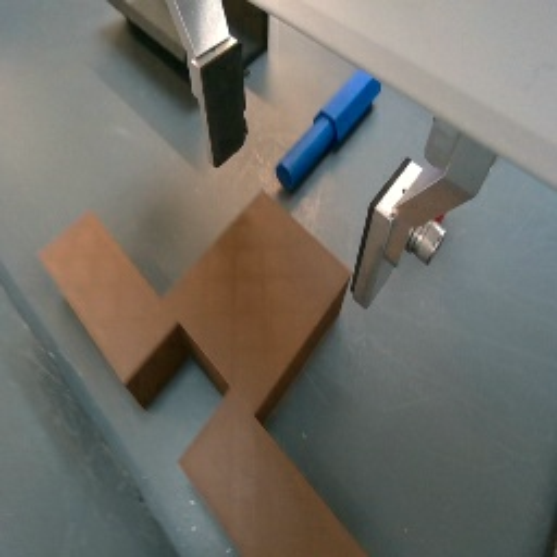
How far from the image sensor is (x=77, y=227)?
0.17 metres

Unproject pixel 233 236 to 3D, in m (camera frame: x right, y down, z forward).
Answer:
(-0.020, -0.016, 0.173)

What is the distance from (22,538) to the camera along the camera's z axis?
11.9 centimetres

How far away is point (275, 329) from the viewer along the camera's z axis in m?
0.15

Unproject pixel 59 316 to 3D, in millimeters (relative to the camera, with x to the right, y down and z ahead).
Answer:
(-118, 16, 187)

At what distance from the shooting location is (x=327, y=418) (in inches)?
6.61

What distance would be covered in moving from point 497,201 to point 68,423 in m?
0.27

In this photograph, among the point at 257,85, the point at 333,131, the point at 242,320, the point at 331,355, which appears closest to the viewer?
the point at 242,320

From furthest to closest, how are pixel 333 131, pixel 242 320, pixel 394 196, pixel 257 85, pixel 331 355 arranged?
pixel 257 85 > pixel 333 131 > pixel 331 355 > pixel 242 320 > pixel 394 196

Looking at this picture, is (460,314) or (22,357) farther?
(460,314)

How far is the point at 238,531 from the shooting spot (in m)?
0.12

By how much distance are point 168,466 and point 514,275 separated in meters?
0.21

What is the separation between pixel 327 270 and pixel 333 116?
3.89 inches

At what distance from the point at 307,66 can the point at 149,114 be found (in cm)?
13.1

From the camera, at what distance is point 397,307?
19.3 centimetres

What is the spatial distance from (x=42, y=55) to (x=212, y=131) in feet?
0.72

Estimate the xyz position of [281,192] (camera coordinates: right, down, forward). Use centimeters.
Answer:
(0.6, -4.2, 22.5)

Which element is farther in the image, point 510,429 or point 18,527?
point 510,429

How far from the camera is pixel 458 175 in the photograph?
0.302 feet

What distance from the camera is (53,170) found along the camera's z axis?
0.752 ft

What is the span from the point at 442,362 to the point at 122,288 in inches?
6.53

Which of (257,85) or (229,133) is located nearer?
(229,133)

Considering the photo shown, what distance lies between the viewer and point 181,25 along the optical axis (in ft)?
0.45
